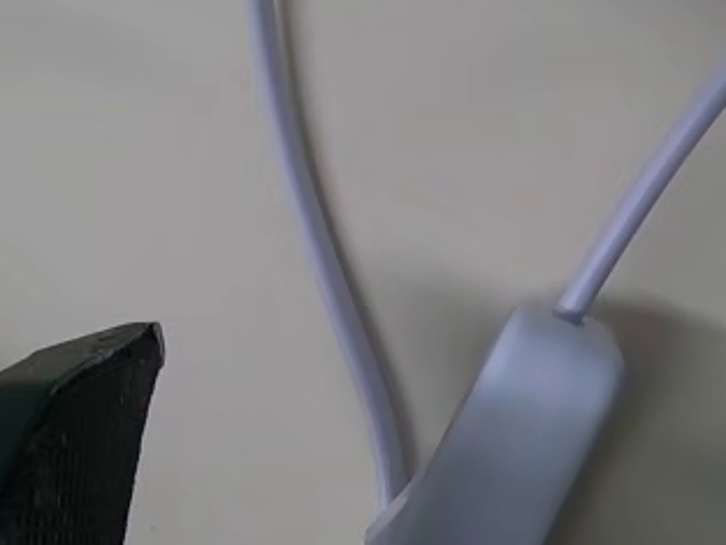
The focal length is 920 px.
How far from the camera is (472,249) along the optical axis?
0.128m

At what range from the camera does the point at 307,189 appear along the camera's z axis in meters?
0.145

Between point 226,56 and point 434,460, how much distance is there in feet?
0.278

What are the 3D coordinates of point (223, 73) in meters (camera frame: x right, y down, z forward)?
(-0.024, -0.034, 0.157)

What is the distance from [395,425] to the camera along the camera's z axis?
5.23 inches

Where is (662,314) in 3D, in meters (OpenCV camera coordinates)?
(0.036, 0.005, 0.110)

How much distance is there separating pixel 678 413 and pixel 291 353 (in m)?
0.061

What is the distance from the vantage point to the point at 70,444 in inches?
3.04

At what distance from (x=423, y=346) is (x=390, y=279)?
11mm

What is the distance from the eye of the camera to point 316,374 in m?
0.142

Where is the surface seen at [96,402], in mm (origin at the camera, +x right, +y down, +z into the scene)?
(-24, 12, 85)

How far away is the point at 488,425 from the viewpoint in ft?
0.333

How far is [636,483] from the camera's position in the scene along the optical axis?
111 mm

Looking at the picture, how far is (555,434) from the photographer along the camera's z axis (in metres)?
0.100

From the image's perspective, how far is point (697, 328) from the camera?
10.8cm
